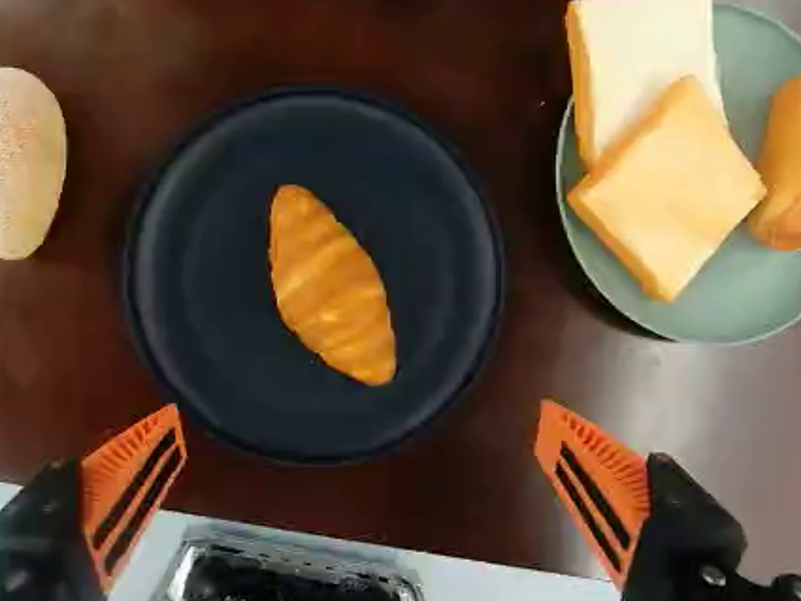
The length of the croissant is about 14 cm.
In reality, the croissant is 7 cm wide.
The range from the camera to the croissant is 28 cm.
